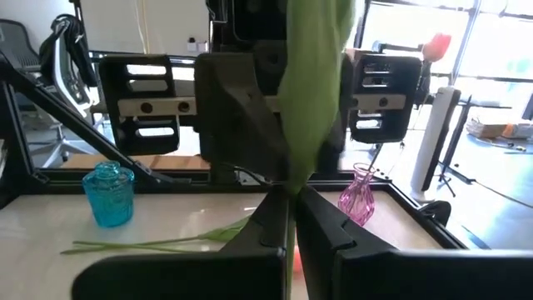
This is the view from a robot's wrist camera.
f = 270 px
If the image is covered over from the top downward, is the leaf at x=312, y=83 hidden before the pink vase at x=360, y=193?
Yes
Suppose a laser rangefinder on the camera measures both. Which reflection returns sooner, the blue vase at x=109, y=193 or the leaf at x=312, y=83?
The leaf
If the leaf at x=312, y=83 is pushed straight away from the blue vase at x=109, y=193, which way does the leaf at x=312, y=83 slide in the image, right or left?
Right
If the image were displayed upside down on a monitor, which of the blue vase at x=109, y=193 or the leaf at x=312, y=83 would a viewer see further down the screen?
The leaf
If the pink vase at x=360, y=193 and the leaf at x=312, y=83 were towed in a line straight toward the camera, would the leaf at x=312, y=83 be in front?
Yes
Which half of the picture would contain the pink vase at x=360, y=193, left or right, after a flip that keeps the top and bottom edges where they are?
Left
